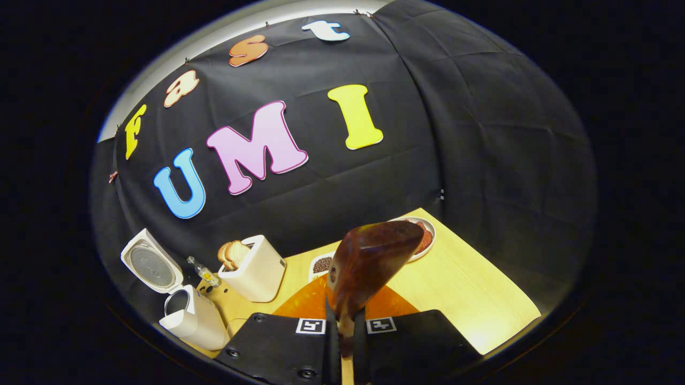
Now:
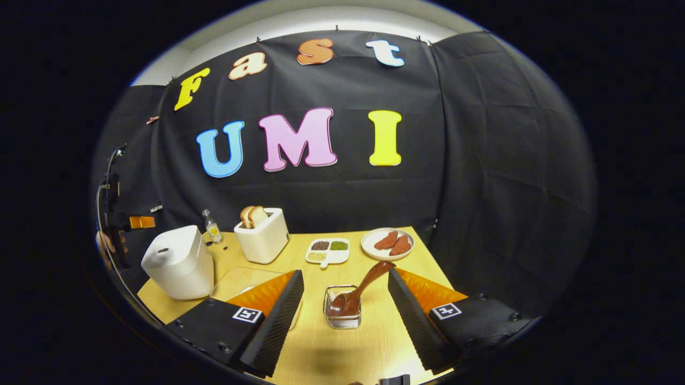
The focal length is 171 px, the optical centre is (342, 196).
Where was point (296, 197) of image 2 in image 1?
[279, 213]
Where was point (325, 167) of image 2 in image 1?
[297, 169]
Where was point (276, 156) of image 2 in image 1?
[238, 174]
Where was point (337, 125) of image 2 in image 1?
[295, 117]
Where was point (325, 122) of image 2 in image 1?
[280, 117]
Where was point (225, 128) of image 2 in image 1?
[175, 162]
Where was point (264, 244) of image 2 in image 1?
[256, 282]
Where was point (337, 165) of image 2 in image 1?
[310, 163]
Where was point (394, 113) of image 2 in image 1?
[357, 86]
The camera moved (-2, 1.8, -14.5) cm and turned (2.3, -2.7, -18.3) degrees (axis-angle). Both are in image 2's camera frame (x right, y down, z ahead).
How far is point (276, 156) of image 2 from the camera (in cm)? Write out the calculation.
Match in image 1: (238, 174)
Lens distortion: too large to triangulate
Estimated depth ≈ 73.4 cm
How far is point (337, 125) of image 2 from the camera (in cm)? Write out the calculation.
Match in image 1: (295, 117)
Lens distortion: too large to triangulate
Estimated depth ≈ 72.2 cm
